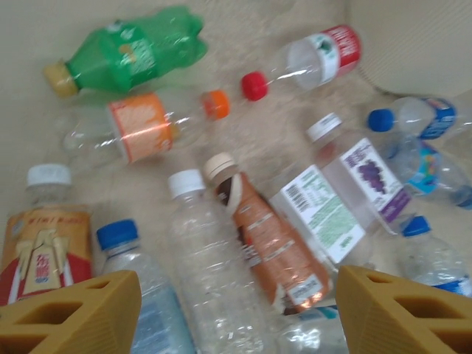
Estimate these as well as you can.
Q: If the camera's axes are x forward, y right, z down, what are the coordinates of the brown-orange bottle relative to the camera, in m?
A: (0.256, 0.033, 0.061)
